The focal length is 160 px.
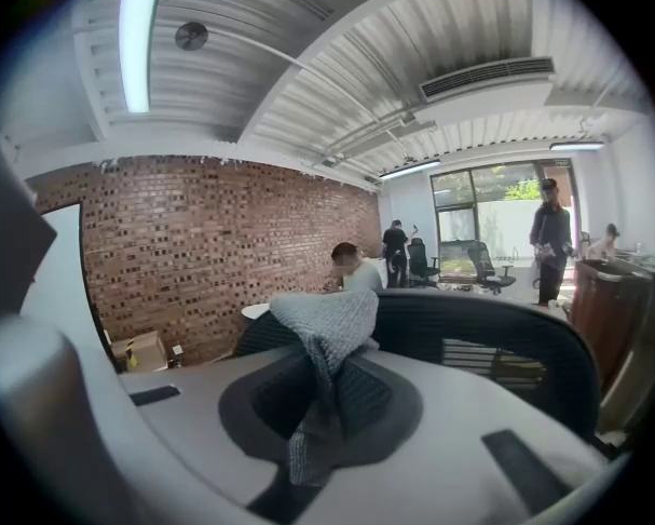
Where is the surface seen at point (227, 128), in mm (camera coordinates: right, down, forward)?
(-1248, -1689, 1479)

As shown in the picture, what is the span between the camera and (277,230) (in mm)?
2078

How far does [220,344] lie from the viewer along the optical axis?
5.040 ft

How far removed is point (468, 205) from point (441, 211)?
24.16 inches

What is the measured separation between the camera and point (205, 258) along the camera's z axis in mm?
1458

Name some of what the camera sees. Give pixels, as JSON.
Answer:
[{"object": "grey cloth", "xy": [327, 317]}]

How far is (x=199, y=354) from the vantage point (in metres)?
1.353

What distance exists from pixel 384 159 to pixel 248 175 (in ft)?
8.949

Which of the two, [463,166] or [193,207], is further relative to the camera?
[463,166]

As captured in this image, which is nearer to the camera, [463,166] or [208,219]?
[208,219]

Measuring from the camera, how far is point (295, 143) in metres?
2.172

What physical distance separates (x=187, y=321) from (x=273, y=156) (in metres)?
2.332

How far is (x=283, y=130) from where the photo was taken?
1820 mm

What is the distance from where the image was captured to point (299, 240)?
7.674 feet

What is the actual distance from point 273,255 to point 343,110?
2055mm

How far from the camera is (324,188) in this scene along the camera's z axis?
270.6 cm

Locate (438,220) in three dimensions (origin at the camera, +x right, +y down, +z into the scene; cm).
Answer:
(256.0, -95.3, 327.2)

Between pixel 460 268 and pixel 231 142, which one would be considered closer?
pixel 231 142
